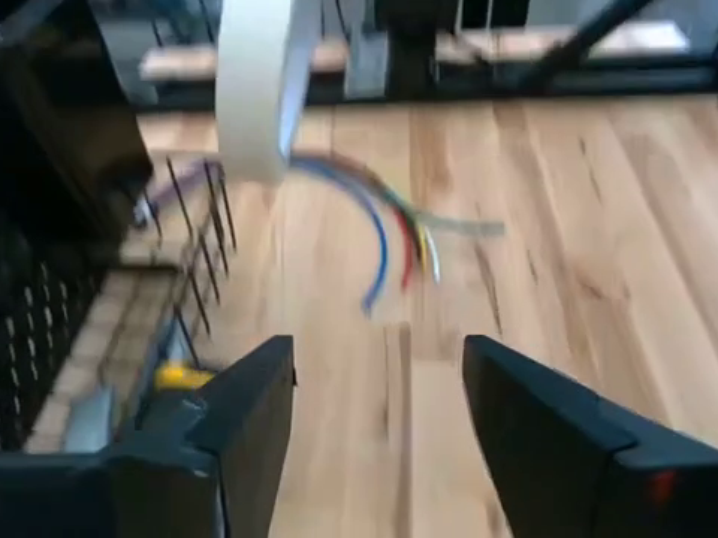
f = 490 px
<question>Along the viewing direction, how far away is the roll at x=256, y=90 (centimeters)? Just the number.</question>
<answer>14.2</answer>
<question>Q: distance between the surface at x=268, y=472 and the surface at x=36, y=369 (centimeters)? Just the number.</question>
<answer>33.4</answer>
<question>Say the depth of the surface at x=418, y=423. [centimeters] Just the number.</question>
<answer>33.8</answer>
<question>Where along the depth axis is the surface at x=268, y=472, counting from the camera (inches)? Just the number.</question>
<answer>3.1</answer>
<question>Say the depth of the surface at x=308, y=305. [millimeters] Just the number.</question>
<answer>410</answer>
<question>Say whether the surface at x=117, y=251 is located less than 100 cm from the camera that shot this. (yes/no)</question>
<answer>Yes</answer>
